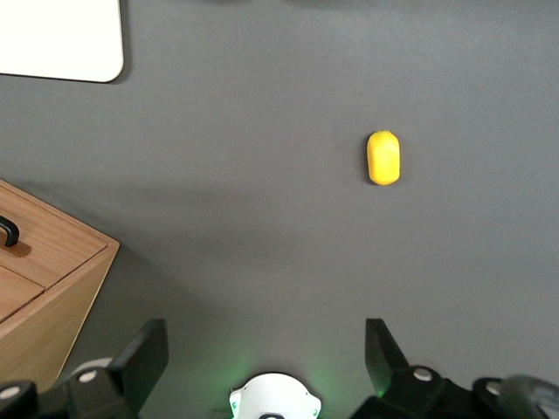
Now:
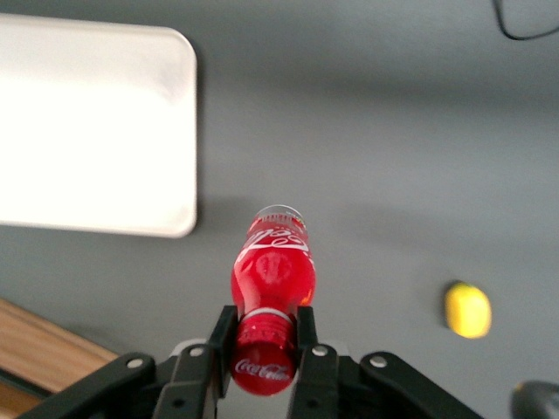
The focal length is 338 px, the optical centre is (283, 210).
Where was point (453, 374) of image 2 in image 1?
[377, 234]
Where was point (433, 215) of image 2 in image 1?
[347, 60]
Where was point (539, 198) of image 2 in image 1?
[450, 42]
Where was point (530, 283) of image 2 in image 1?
[446, 135]
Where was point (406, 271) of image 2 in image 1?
[325, 121]
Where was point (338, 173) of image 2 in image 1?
[253, 15]
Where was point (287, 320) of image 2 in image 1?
moved
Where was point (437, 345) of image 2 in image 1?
[359, 201]
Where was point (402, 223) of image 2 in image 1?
[317, 69]
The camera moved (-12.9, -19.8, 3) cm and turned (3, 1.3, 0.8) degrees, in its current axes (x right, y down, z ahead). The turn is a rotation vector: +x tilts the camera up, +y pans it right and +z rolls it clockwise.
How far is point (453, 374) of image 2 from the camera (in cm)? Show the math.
Match in image 1: (377, 234)
Lens distortion: small
Corrected for the turn = (377, 234) rotated by (-3, -1.3, -0.8) degrees = (370, 250)
Parallax in y = 250 - 374 = -124 px
Pixels from centre = 250 - 210 = 40 px
Depth = (focal length * move down - pixels from centre * move ahead) / parallax = (338 * (-19.8) - 40 * 3) / (-124) = (-6692.4 - 120) / (-124) = -6812.4 / (-124) = 54.9 cm
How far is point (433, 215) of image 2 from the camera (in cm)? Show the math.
Match in image 1: (347, 60)
Lens distortion: small
Corrected for the turn = (347, 60) rotated by (-3, -1.3, -0.8) degrees = (336, 80)
Parallax in y = 80 - 215 = -135 px
Pixels from centre = 80 - 210 = -130 px
Depth = (focal length * move down - pixels from centre * move ahead) / parallax = (338 * (-19.8) - (-130) * 3) / (-135) = (-6692.4 - (-390)) / (-135) = -6302.4 / (-135) = 46.7 cm
